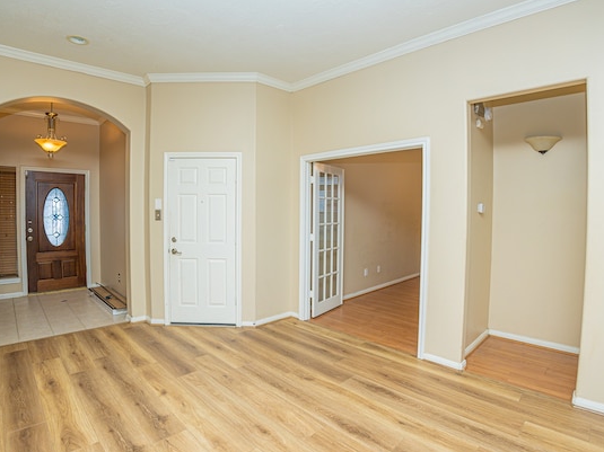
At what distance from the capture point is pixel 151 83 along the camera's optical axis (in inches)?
163

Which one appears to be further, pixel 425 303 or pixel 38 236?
pixel 38 236

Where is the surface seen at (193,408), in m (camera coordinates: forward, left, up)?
(2.56, 0.81, -1.35)

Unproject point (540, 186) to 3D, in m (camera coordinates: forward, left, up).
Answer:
(3.89, -2.57, 0.43)

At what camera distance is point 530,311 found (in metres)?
4.01

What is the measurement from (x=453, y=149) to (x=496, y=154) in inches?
49.7

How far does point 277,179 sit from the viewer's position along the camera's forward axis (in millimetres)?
4493

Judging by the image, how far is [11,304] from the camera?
4.98 m

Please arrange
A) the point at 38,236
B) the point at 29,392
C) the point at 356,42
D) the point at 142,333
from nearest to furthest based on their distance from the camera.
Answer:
the point at 29,392, the point at 356,42, the point at 142,333, the point at 38,236

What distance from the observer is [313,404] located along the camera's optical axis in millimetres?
2664

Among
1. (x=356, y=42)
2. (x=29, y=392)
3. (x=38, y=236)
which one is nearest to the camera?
(x=29, y=392)

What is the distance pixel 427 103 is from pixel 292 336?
284cm

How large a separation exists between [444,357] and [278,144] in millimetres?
3042

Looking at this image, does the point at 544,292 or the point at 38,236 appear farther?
the point at 38,236

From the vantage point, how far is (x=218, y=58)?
3.66 meters

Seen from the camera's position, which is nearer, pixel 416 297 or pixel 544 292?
pixel 544 292

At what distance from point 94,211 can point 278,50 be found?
15.7ft

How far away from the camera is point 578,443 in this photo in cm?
231

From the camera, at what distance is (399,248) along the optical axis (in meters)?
6.86

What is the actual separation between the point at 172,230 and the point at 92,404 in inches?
82.8

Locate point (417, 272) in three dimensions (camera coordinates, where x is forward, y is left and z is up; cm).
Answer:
(747, -241, -97)

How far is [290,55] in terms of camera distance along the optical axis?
3.65 metres

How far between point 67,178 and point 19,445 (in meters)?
5.07
